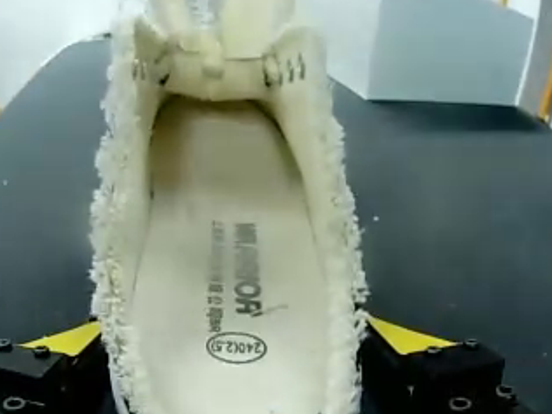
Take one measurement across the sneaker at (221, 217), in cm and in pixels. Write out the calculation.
Actual size: about 7.8 cm
Edges: (91, 220), (353, 214)
Apparent size = sqrt((353 - 91)^2 + (220 - 214)^2) = 262 px
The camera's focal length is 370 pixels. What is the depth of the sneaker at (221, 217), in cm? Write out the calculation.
Distance from the camera = focal length * actual size / apparent size = 370 * 7.8 / 262 = 11.0 cm
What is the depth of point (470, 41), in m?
0.35
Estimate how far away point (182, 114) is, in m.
0.17
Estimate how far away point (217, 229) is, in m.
0.13
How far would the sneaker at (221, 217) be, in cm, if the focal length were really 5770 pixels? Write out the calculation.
Distance from the camera = focal length * actual size / apparent size = 5770 * 7.8 / 262 = 171.8 cm
